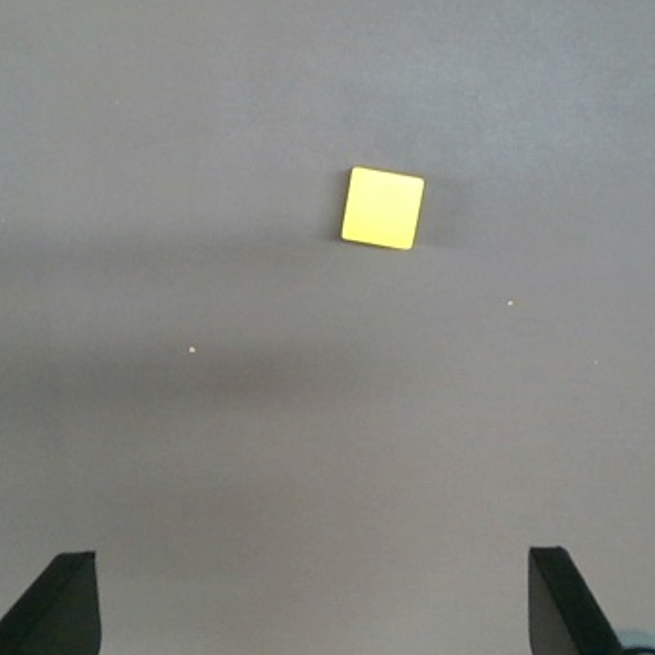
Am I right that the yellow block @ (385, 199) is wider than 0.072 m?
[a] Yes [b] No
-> b
